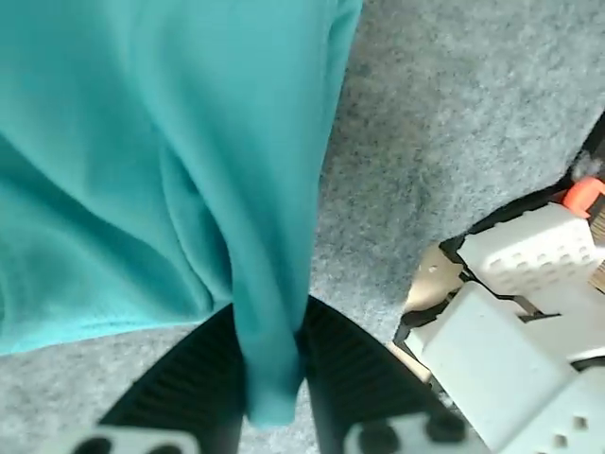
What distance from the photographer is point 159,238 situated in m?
0.12

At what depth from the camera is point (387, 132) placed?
0.487ft

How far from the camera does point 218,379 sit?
0.312ft

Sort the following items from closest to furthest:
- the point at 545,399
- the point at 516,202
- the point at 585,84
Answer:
the point at 545,399, the point at 585,84, the point at 516,202

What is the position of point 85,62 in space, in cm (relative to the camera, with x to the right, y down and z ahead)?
(-5.1, -3.9, 10.0)

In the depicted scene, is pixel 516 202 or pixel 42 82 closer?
pixel 42 82

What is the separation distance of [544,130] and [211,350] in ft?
0.51

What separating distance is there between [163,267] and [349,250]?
75 mm

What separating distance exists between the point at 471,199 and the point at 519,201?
30 millimetres

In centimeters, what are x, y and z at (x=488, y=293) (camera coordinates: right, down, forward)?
(8.2, 2.9, 18.9)

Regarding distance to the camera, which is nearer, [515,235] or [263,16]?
[263,16]

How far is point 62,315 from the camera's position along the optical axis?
124mm

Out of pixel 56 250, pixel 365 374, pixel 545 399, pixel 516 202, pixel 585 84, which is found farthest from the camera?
pixel 516 202

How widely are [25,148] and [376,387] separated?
0.10m

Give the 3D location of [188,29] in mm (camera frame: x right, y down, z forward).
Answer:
(-27, -47, 101)

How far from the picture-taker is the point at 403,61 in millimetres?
136

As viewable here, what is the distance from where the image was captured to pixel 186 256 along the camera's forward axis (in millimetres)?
127

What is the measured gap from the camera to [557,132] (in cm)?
17.8

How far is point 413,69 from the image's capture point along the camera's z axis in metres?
0.14

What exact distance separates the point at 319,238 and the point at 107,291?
7.6 centimetres

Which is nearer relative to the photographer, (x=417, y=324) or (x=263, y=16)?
(x=263, y=16)

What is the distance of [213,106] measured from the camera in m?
0.11
